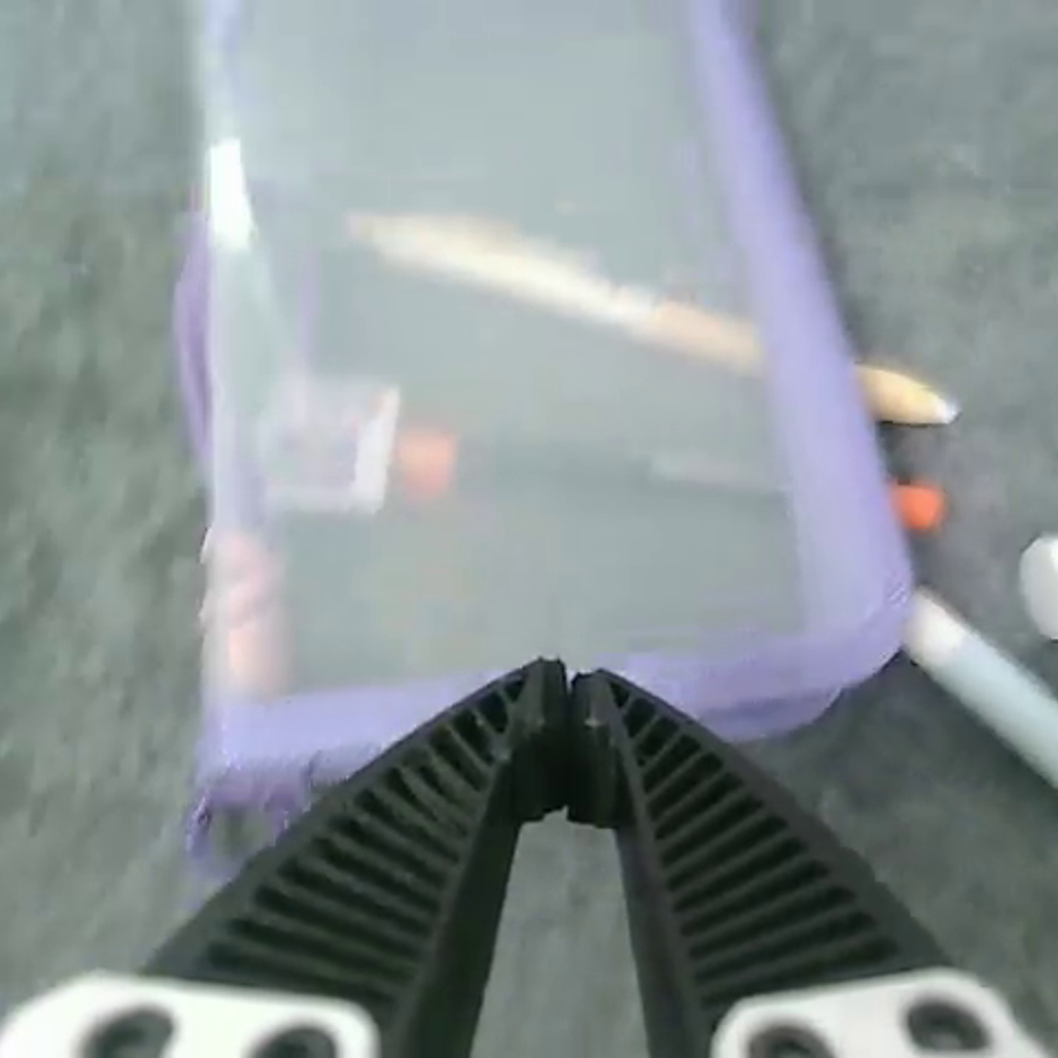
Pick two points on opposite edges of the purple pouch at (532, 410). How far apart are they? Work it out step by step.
Physical size ~ 14.8 cm
Edges: (191, 423), (861, 398)
Size in the image = sqrt((861 - 191)**2 + (423 - 398)**2) = 670 px
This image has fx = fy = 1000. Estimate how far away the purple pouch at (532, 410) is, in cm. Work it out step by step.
Distance = focal length * physical size / size in the image = 1000 * 14.8 / 670 = 22.1 cm
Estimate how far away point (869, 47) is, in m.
0.25
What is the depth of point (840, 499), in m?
0.20
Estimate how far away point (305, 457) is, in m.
0.22
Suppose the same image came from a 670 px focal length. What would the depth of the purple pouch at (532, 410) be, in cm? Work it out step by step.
Distance = focal length * physical size / size in the image = 670 * 14.8 / 670 = 14.8 cm
